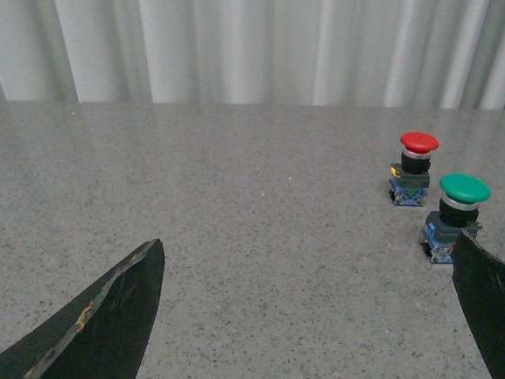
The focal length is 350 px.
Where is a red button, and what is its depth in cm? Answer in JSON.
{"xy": [421, 143], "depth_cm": 35.3}
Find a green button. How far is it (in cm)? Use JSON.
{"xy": [461, 186], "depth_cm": 28.6}
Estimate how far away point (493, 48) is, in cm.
65.0
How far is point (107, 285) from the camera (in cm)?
7.5
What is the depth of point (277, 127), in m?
0.596
